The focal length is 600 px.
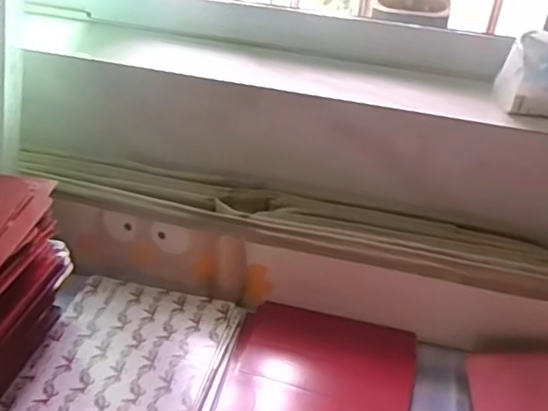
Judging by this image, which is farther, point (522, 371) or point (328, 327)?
point (328, 327)

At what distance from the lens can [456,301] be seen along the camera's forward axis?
0.639m

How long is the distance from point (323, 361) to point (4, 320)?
12.28 inches

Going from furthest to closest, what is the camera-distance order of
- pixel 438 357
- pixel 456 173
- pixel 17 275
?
pixel 456 173, pixel 438 357, pixel 17 275

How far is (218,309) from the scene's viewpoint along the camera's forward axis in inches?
26.40

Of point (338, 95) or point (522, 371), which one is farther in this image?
point (338, 95)

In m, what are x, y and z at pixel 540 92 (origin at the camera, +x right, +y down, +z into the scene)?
(0.282, -0.120, 0.630)

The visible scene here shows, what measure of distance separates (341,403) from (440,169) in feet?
1.810

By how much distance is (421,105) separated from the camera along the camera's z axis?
68.7cm

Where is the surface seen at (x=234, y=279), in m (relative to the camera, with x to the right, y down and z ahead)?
(-0.045, 0.085, 0.694)

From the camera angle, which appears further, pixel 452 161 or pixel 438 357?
pixel 452 161

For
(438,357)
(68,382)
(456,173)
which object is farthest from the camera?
(456,173)

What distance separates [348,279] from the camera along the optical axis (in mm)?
666

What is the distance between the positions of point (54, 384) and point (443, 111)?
0.500m

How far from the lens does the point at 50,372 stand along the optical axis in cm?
58.0

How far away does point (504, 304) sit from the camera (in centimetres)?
62.6

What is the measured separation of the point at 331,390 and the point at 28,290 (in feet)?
0.993

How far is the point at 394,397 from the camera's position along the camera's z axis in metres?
0.593

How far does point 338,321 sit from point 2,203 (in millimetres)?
374

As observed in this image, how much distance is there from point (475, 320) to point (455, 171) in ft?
1.395

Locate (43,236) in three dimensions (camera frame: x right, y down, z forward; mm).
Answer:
(-212, 29, 555)

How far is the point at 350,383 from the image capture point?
0.608 m

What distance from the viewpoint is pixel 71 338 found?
0.617 meters
